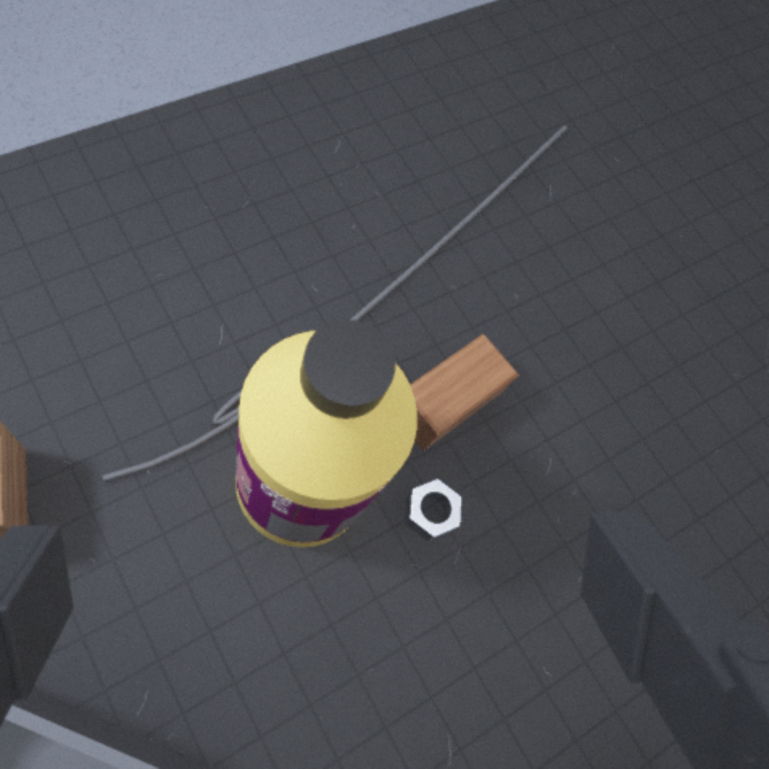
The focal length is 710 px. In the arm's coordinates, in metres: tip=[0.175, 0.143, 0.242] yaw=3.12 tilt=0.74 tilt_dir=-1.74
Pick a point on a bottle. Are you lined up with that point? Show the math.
Bottle: at (321, 432)
Going straight down, the gripper lands at: (267, 624)
Error right in the picture: about 0.011 m
Error up in the picture: about 0.054 m
Picture right, in the arm's axes = (cos(yaw), sin(yaw)) = (cos(3.12), sin(3.12)) = (-1.000, 0.022)
Picture up, in the arm's axes = (-sin(yaw), cos(yaw)) = (-0.022, -1.000)
Move = error right * picture right + error up * picture up = 0.011 * (-1.000, 0.022) + 0.054 * (-0.022, -1.000) = (-0.012, -0.054) m
Target = tip + move = (0.175, 0.143) + (-0.012, -0.054) = (0.163, 0.089) m
Distance to move = sqrt((-0.012)^2 + (-0.054)^2) = 0.055 m
Lined up (within 0.02 m)? 0.055 >= 0.02, so no
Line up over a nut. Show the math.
Nut: at (442, 498)
Going straight down, the gripper lands at: (267, 624)
Error right in the picture: about 0.091 m
Error up in the picture: about 0.060 m
Picture right, in the arm's axes = (cos(yaw), sin(yaw)) = (cos(3.12), sin(3.12)) = (-1.000, 0.022)
Picture up, in the arm's axes = (-sin(yaw), cos(yaw)) = (-0.022, -1.000)
Move = error right * picture right + error up * picture up = 0.091 * (-1.000, 0.022) + 0.060 * (-0.022, -1.000) = (-0.092, -0.058) m
Target = tip + move = (0.175, 0.143) + (-0.092, -0.058) = (0.083, 0.085) m
Distance to move = sqrt((-0.092)^2 + (-0.058)^2) = 0.109 m
Lined up before moving (within 0.02 m)? 0.109 >= 0.02, so no
